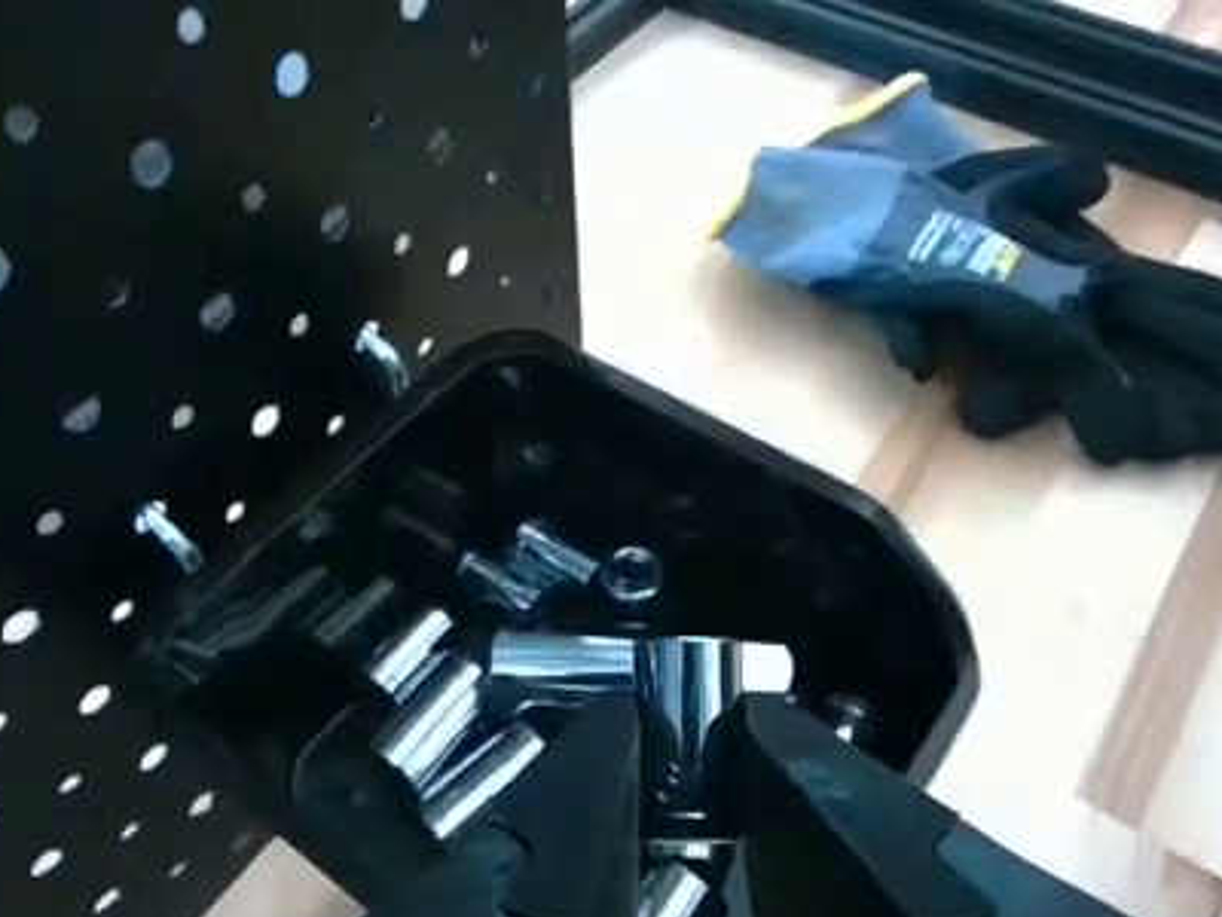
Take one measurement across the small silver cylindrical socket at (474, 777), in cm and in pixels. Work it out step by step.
Actual size ≈ 2.5 cm
Opposite edges: (427, 825), (527, 725)
Size in pixels = sqrt((527 - 427)^2 + (825 - 725)^2) = 141 px
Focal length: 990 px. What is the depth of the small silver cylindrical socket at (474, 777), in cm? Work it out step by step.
Depth = focal length * actual size / size in pixels = 990 * 2.5 / 141 = 17.6 cm
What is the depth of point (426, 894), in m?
0.06
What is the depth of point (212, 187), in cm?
13.8
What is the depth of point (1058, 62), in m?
0.43
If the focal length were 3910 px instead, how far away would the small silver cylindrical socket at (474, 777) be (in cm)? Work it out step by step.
Depth = focal length * actual size / size in pixels = 3910 * 2.5 / 141 = 69.3 cm
